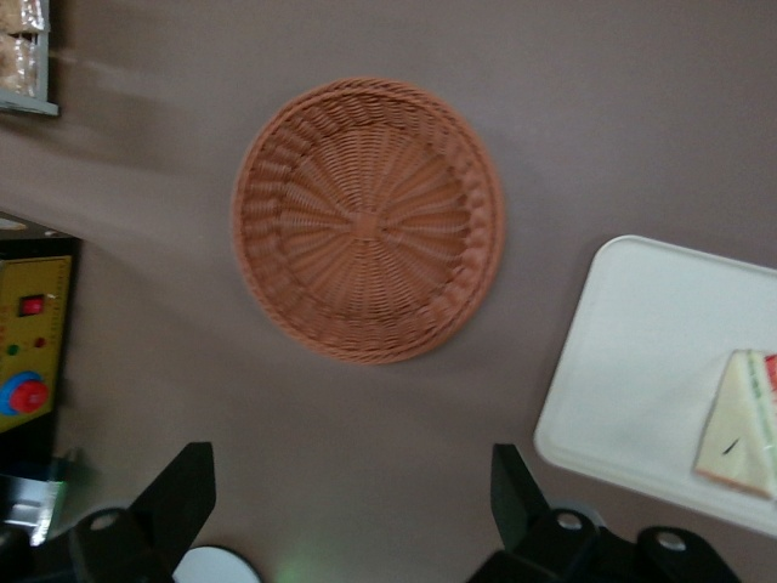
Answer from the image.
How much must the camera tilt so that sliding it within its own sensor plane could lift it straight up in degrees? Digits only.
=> 75
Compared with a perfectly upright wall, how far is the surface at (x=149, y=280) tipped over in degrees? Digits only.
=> 90
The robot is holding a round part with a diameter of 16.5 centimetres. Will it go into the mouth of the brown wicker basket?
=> yes
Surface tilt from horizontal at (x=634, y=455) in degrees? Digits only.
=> 0
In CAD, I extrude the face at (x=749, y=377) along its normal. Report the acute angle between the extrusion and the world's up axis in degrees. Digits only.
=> 0
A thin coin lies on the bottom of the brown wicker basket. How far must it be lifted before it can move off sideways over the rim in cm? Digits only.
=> 4.6
